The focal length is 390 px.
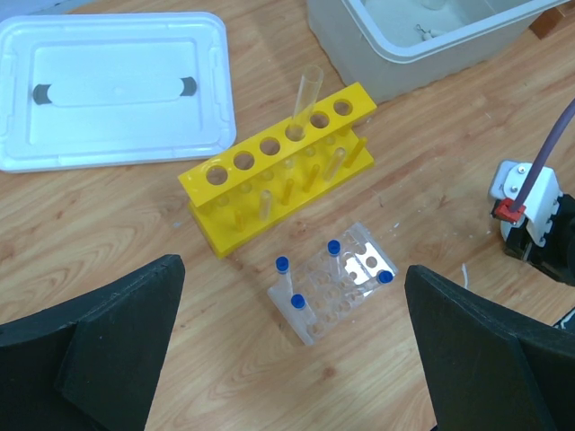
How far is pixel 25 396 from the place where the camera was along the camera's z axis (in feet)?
0.212

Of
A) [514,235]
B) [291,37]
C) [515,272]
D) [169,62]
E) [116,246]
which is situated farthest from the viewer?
[291,37]

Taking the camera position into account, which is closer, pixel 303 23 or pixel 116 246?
pixel 116 246

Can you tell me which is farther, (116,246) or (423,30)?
(423,30)

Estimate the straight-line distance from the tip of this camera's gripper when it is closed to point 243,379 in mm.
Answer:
323

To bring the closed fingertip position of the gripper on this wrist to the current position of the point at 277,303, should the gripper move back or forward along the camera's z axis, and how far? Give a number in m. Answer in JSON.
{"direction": "forward", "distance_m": 0.276}

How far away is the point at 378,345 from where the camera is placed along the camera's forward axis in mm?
449

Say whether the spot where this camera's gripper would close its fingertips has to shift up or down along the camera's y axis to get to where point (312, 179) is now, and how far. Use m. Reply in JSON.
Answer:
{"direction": "up", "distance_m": 0.062}

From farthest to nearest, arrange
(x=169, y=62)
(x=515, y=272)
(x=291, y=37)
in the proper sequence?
(x=291, y=37)
(x=169, y=62)
(x=515, y=272)

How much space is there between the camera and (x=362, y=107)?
1.421ft

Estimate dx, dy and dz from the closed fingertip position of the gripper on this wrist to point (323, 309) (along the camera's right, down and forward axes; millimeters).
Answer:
(39, 85, 283)

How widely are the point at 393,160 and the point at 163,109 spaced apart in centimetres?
30.9

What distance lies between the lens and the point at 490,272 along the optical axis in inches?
19.17

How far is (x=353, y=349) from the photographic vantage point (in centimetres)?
44.5

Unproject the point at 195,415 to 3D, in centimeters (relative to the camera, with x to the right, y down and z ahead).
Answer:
(-9.8, 21.3, 41.0)

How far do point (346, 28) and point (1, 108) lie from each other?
430mm

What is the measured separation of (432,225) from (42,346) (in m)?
0.488

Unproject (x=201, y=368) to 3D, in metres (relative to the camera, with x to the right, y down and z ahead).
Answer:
(-0.094, 0.168, 0.424)

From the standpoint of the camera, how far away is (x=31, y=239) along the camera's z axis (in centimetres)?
44.6

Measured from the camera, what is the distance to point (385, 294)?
0.467 metres

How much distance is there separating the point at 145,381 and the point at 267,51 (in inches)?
20.42

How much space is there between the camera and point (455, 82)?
1.863 feet

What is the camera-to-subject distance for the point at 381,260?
435mm

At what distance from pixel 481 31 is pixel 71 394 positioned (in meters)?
0.480

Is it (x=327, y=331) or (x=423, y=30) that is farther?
(x=423, y=30)

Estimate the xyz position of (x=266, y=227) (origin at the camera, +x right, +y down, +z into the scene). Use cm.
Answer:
(-2.5, 1.5, 46.9)

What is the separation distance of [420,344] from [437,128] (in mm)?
473
